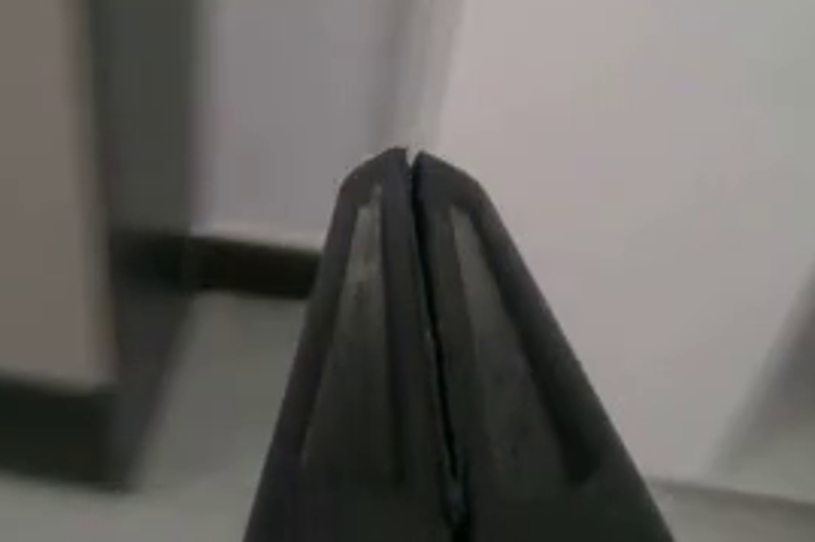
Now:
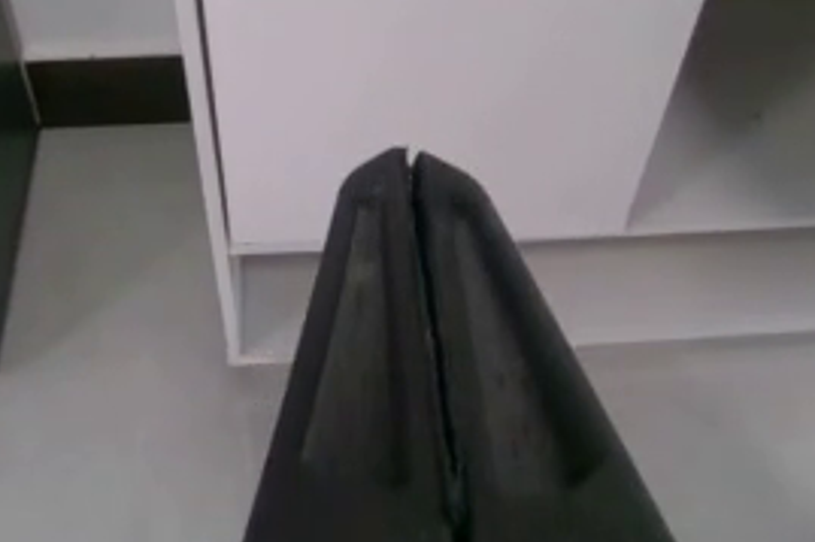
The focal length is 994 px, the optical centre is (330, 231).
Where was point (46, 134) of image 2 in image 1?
[206, 296]
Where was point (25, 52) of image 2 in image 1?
[196, 228]
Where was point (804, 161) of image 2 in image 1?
out of view
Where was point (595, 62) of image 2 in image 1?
[704, 343]
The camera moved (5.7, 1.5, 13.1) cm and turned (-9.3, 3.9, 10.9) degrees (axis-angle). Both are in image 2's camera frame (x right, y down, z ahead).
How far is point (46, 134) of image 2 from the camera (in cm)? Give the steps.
Same point in image 1: (206, 296)
Lens distortion: small
Corrected for the turn = (206, 296) rotated by (9.3, -3.9, -10.9) degrees = (136, 164)
Shift in x = 136 - 46 = 90 px
Pixels from centre = 136 - 330 = -194 px
Depth = (focal length * move right - pixels from centre * move ahead) / shift = (994 * 5.7 - (-194) * 13.1) / 90 = (5665.8 - (-2541.4)) / 90 = 8207.2 / 90 = 91.2 cm
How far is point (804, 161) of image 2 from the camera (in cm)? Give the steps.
Same point in image 1: out of view, so can't triangulate
Estimated depth ≈ 67.5 cm
